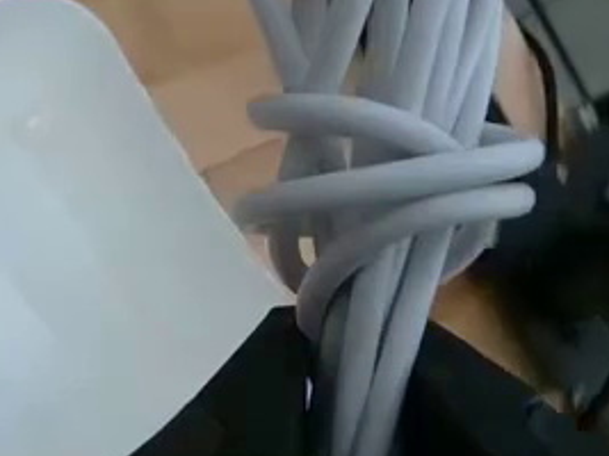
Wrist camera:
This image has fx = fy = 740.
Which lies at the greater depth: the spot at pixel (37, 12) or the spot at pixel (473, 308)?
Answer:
The spot at pixel (473, 308)
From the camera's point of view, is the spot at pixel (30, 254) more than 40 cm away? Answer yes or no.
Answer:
No
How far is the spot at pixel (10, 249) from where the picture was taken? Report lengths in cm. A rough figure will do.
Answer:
28 cm
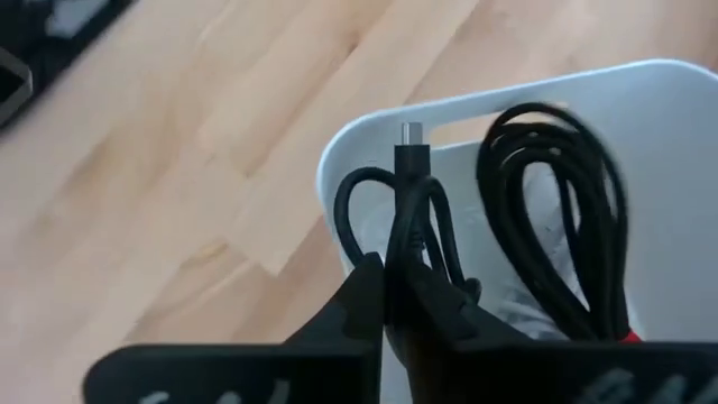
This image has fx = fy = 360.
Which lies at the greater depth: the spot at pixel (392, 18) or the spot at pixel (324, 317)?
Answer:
The spot at pixel (392, 18)
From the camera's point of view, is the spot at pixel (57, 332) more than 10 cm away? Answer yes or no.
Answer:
Yes
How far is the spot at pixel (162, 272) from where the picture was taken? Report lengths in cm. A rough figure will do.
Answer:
19 cm
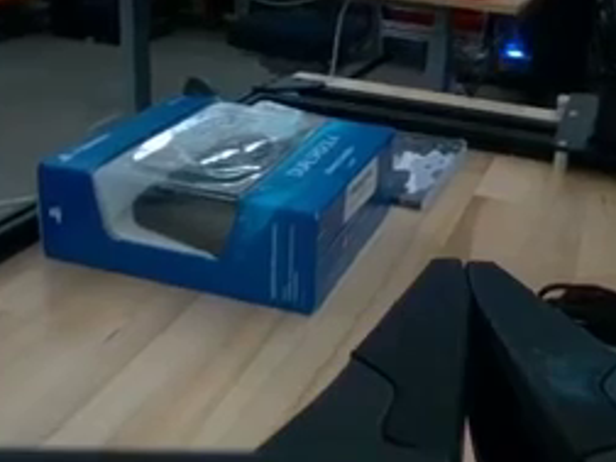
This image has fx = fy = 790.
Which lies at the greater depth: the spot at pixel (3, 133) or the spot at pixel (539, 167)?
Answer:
The spot at pixel (3, 133)
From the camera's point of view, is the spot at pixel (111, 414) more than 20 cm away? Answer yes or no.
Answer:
Yes
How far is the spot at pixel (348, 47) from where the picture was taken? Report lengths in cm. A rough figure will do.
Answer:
267 cm
